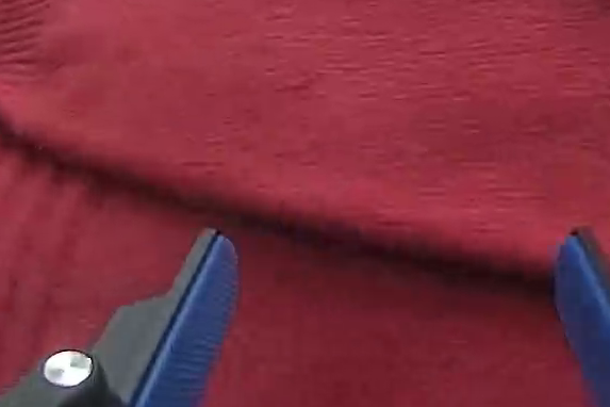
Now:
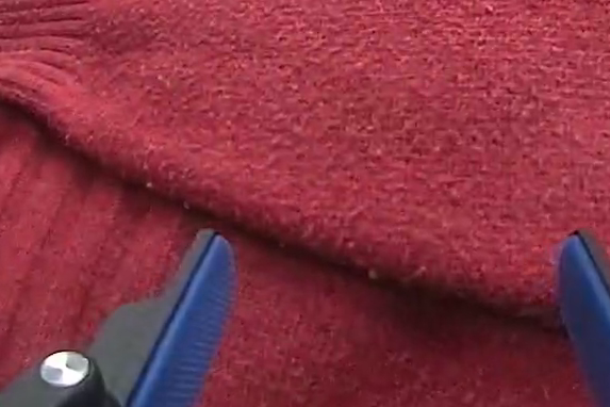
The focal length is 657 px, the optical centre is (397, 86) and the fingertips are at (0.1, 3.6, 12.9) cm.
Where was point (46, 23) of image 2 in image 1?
[9, 54]
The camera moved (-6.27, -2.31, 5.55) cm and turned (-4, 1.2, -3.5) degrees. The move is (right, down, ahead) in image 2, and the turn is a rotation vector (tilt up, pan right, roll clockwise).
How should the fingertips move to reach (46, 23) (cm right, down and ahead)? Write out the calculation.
Match in image 1: (9, 54)
Lens distortion: too large to triangulate
Depth ≈ 21.1 cm
Right of the camera ≈ -12.6 cm
Down from the camera ≈ -2.2 cm
Offset = (right, down, depth) - fingertips = (-12.6, -2.2, 21.1) - (0.1, 3.6, 12.9) = (-12.7, -5.8, 8.2) cm
Is that point where the fingertips would close? no
